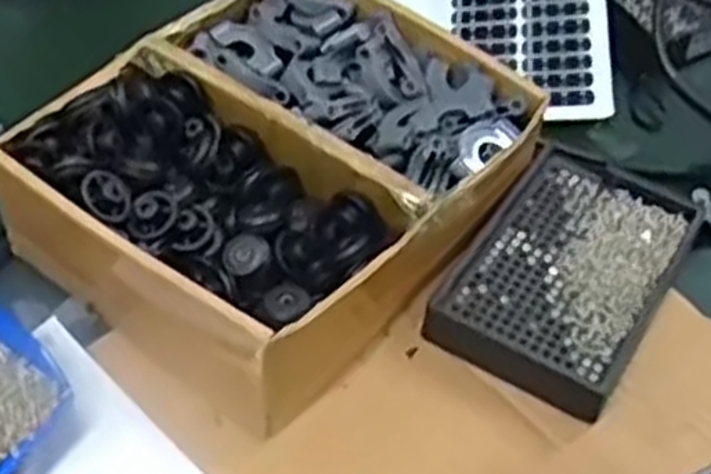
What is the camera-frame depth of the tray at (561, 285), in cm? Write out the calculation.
Edge pixels: (619, 169), (503, 381)
Real size across the line of sight ≈ 11.7 cm
Size in pixels = √((619 - 503)² + (381 - 169)²) = 242 px
Focal length ≈ 1030 px
Depth = focal length × real size / size in pixels = 1030 × 11.7 / 242 = 49.8 cm
